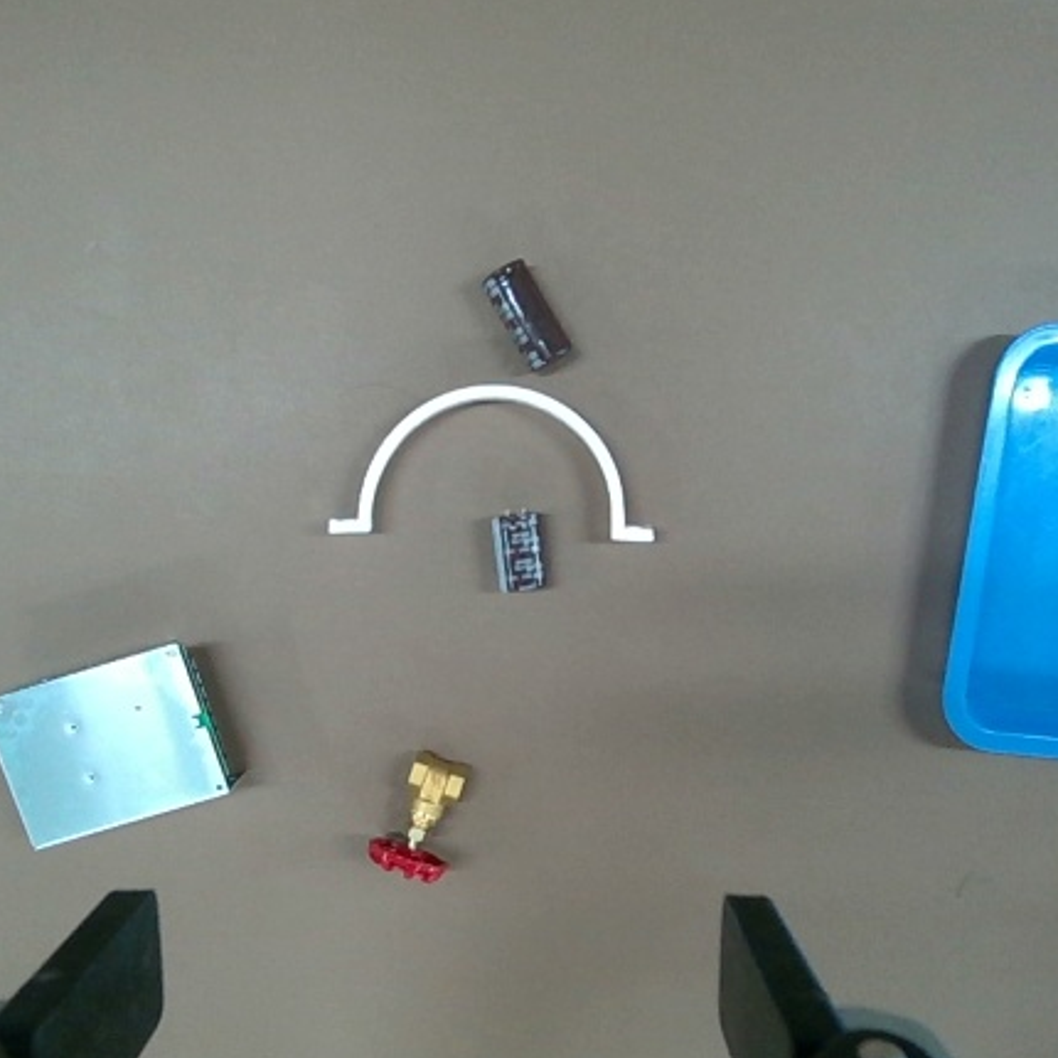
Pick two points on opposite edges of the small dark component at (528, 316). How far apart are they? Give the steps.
Real span ~ 6.3 cm
Edges: (500, 268), (554, 362)
Apparent span = sqrt((554 - 500)**2 + (362 - 268)**2) = 108 px
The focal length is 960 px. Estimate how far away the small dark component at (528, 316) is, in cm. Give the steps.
Distance from the camera = focal length * real span / apparent span = 960 * 6.3 / 108 = 56.0 cm
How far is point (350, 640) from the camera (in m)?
0.613
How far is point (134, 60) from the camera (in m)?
0.567
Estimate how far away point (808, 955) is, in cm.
64.4
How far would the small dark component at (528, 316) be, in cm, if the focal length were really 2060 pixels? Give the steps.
Distance from the camera = focal length * real span / apparent span = 2060 * 6.3 / 108 = 120.2 cm
